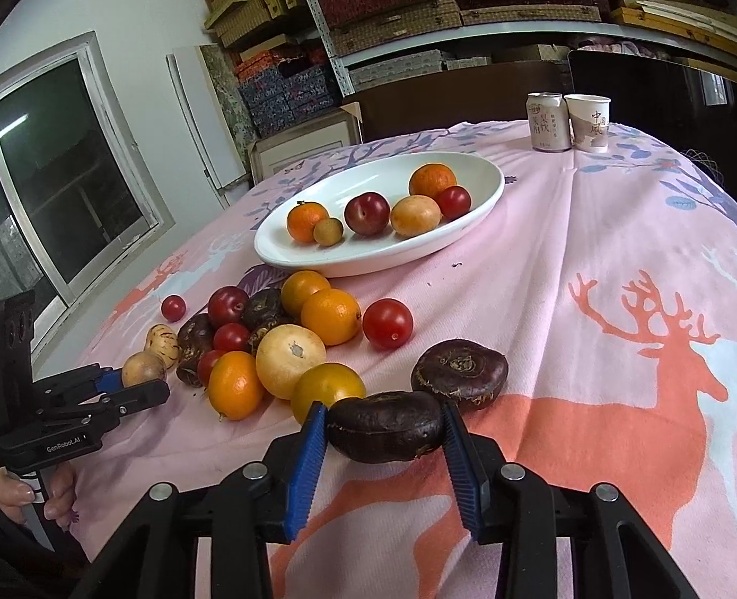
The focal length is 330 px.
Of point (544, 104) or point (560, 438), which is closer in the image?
point (560, 438)

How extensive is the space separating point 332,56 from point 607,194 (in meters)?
1.360

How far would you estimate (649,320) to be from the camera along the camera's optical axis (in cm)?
13.6

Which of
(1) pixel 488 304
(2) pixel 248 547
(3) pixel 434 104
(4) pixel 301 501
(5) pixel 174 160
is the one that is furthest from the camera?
(5) pixel 174 160

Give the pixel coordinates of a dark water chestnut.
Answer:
[385,425]

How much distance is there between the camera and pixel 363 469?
132 millimetres

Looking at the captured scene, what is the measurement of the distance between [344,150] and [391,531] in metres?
0.766

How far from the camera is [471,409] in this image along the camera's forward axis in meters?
0.128

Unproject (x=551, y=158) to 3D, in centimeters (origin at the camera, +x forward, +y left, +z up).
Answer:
(36.9, -24.7, 20.1)

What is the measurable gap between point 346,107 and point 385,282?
126.9 cm

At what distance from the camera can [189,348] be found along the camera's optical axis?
0.773 ft

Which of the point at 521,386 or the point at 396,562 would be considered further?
the point at 521,386

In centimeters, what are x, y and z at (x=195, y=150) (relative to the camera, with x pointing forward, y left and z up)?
(132.0, 84.9, 74.2)

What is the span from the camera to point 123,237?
114.5 centimetres

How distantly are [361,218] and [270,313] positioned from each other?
0.376 ft

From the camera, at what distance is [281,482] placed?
71 millimetres

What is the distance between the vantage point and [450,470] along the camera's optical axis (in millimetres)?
91

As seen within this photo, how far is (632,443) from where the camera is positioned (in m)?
0.094
